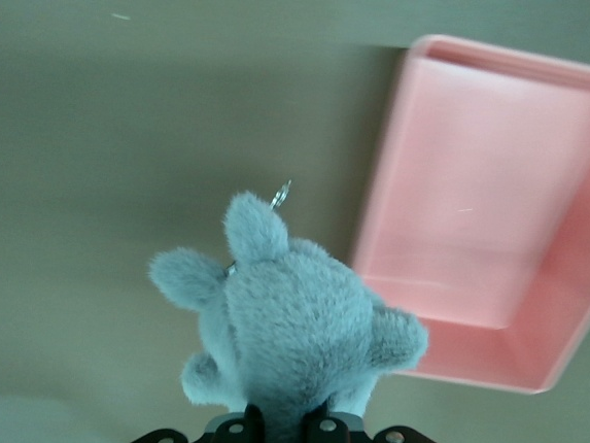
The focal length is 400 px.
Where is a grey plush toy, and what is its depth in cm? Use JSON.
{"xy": [290, 330], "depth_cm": 11.6}
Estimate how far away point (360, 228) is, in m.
0.456
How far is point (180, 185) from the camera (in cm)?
44.2
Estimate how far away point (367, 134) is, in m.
0.409
